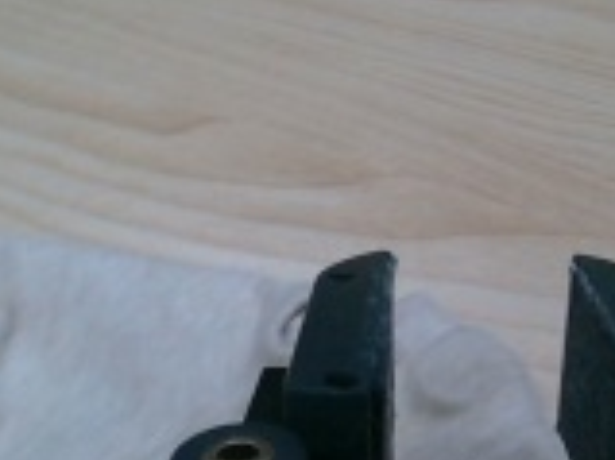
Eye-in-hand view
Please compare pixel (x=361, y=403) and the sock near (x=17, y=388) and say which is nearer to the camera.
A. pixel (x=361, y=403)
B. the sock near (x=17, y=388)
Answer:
A. pixel (x=361, y=403)
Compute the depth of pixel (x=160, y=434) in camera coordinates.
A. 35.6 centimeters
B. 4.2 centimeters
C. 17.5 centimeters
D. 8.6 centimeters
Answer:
C. 17.5 centimeters
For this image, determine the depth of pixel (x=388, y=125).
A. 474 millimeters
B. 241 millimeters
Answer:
B. 241 millimeters
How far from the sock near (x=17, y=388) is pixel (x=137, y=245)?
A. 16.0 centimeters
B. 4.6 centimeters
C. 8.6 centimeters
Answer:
B. 4.6 centimeters
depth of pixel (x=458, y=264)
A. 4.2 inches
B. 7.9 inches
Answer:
B. 7.9 inches
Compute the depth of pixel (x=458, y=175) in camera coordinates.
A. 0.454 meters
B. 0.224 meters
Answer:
B. 0.224 meters
